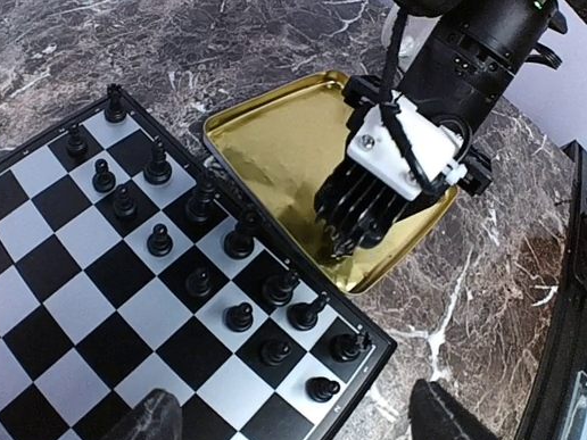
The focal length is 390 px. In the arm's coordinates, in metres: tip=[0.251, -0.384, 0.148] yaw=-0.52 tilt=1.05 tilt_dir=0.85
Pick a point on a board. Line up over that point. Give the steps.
Board: at (63, 321)
Where the gripper would land: (227, 419)
Offset right in the image ≈ -0.096 m
Offset up in the image ≈ 0.043 m
Image right, in the arm's axes = (cos(yaw), sin(yaw)) = (cos(-0.52), sin(-0.52)) = (0.868, -0.497)
Image up, in the arm's axes = (-sin(yaw), cos(yaw)) = (0.497, 0.868)
Move = offset right × image right + offset up × image up = -0.096 × (0.868, -0.497) + 0.043 × (0.497, 0.868) = (-0.062, 0.085) m
Goal = tip + move = (0.251, -0.384) + (-0.062, 0.085) = (0.189, -0.299) m
Distance to move = √((-0.062)² + 0.085²) = 0.105 m
Lined up before the move (within 0.02 m)? 0.105 ≥ 0.02, so no
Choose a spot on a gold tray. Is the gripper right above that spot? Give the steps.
Gold tray: at (280, 141)
Where the gripper would land: (227, 419)
Offset right in the image ≈ 0.033 m
Offset up in the image ≈ 0.212 m
Image right, in the arm's axes = (cos(yaw), sin(yaw)) = (cos(-0.52), sin(-0.52)) = (0.868, -0.497)
Image up, in the arm's axes = (-sin(yaw), cos(yaw)) = (0.497, 0.868)
Move = offset right × image right + offset up × image up = 0.033 × (0.868, -0.497) + 0.212 × (0.497, 0.868) = (0.134, 0.168) m
Goal = tip + move = (0.251, -0.384) + (0.134, 0.168) = (0.385, -0.216) m
Distance to move = √(0.134² + 0.168²) = 0.215 m
Lined up (within 0.02 m)? 0.215 ≥ 0.02, so no
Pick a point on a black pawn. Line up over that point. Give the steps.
Black pawn: at (321, 389)
Where the gripper would land: (227, 419)
Offset right in the image ≈ 0.052 m
Offset up in the image ≈ 0.018 m
Image right, in the arm's axes = (cos(yaw), sin(yaw)) = (cos(-0.52), sin(-0.52)) = (0.868, -0.497)
Image up, in the arm's axes = (-sin(yaw), cos(yaw)) = (0.497, 0.868)
Move = offset right × image right + offset up × image up = 0.052 × (0.868, -0.497) + 0.018 × (0.497, 0.868) = (0.054, -0.010) m
Goal = tip + move = (0.251, -0.384) + (0.054, -0.010) = (0.305, -0.394) m
Distance to move = √(0.054² + (-0.010)²) = 0.055 m
Lined up before the move (within 0.02 m)? 0.055 ≥ 0.02, so no
